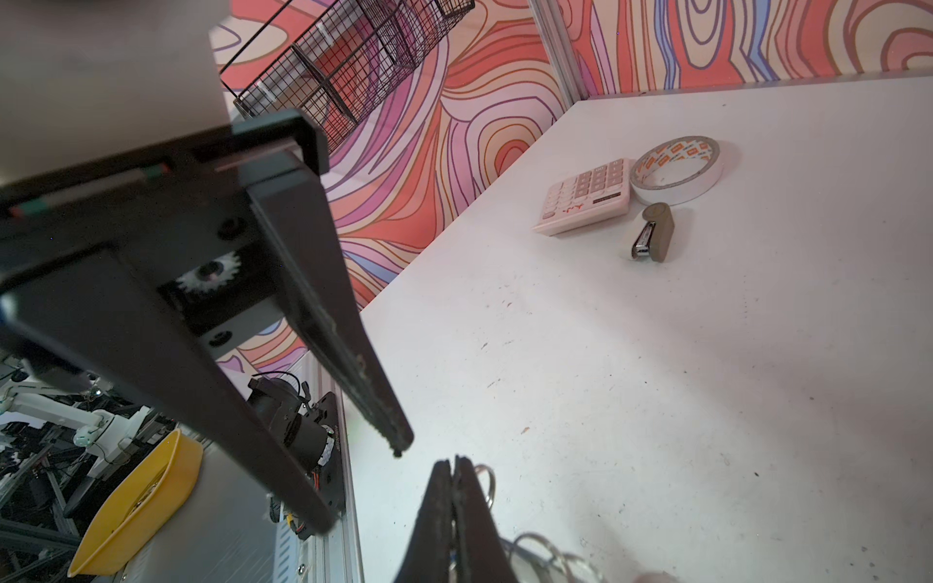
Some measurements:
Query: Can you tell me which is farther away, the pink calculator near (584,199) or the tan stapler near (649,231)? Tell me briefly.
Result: The pink calculator, by depth.
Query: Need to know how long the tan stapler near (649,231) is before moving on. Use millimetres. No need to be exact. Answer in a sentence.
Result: I'd put the tan stapler near (649,231) at 62 millimeters.
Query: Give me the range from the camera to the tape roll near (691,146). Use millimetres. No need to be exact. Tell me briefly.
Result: Looks like 401 millimeters.
